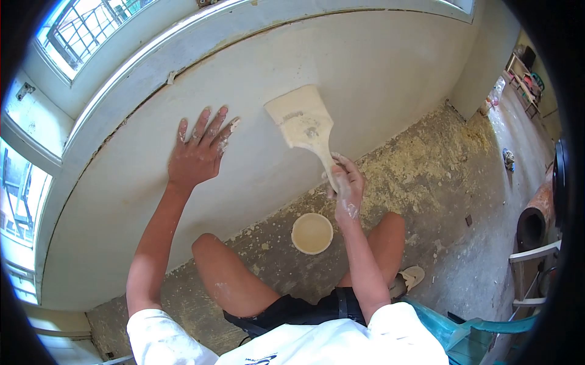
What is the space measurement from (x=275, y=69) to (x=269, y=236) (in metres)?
0.69

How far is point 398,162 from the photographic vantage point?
80.8 centimetres

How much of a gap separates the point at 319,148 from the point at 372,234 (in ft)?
1.22

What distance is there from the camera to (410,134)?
0.84 m

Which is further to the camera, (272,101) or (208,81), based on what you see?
(272,101)

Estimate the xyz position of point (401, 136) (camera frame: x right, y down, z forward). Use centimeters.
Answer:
(65.6, -26.2, 85.3)

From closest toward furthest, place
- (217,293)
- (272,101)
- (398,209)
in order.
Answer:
(272,101), (217,293), (398,209)

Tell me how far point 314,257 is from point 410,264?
0.46 m

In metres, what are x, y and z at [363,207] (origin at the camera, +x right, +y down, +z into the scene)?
(0.364, 0.101, 0.779)

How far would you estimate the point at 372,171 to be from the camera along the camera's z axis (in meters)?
0.82

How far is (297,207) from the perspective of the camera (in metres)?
0.83

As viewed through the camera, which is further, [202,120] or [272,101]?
[272,101]

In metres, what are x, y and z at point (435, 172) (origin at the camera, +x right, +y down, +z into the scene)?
(0.823, -0.063, 0.754)

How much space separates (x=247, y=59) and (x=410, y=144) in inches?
37.86

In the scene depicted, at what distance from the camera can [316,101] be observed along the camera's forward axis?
31.5cm

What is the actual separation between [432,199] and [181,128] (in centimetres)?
104.4

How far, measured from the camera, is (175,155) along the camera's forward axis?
27.3 cm

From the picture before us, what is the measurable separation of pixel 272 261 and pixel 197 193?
43.4cm

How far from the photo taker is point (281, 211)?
829 millimetres

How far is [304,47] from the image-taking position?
0.784ft

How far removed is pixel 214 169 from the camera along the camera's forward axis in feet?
1.09

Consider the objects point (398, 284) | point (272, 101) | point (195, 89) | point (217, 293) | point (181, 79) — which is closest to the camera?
point (181, 79)

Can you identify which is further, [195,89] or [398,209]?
[398,209]
